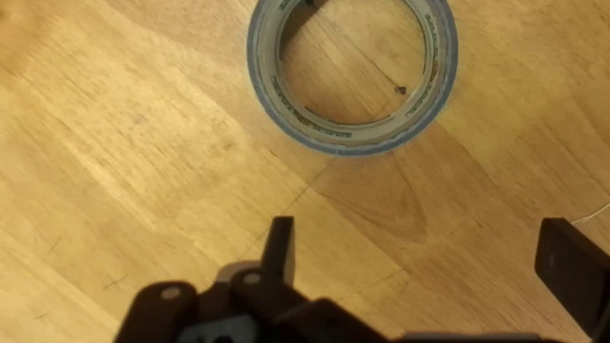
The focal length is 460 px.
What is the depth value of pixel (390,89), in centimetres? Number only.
24.6
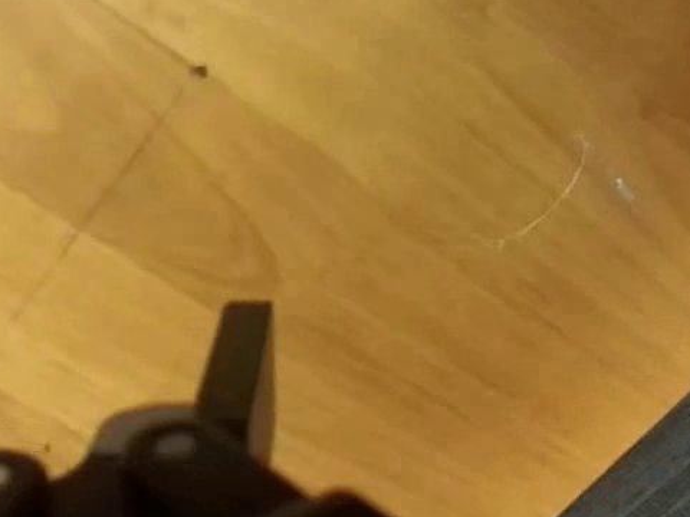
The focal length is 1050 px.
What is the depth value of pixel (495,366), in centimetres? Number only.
41.3
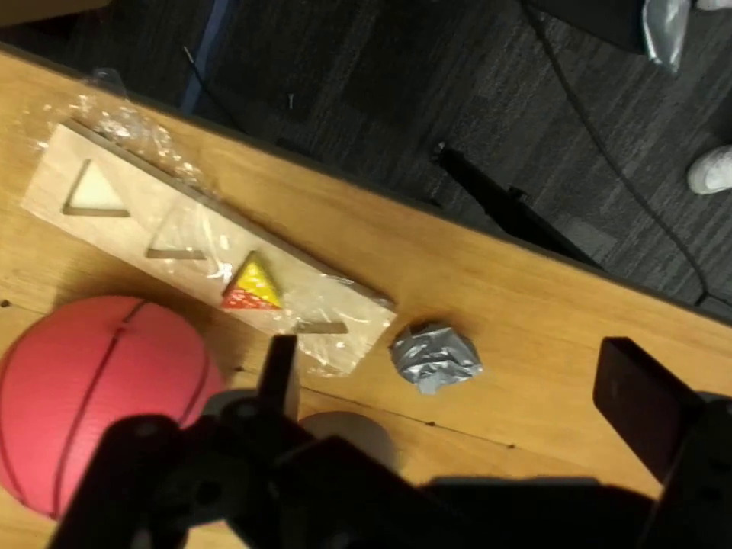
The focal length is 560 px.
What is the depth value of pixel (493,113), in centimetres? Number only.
123.9
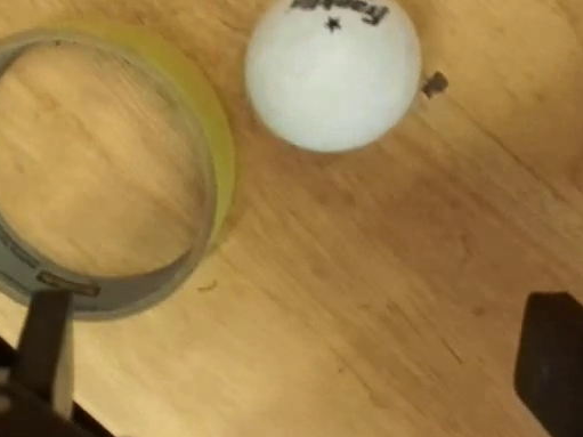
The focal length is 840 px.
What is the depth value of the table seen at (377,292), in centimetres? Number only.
24.2
